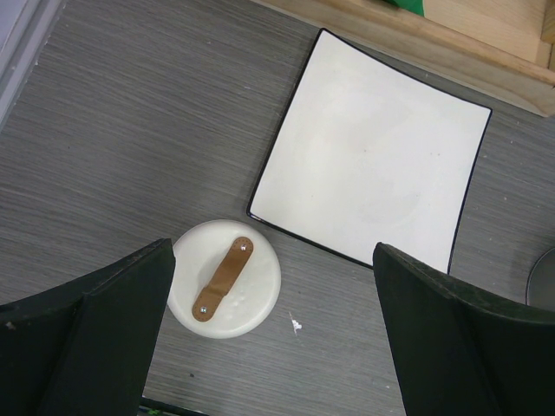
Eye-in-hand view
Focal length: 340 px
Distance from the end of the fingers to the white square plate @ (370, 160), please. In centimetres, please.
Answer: 23.7 centimeters.
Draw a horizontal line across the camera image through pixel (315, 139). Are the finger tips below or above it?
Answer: Below.
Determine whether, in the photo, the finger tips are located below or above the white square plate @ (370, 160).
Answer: Below.
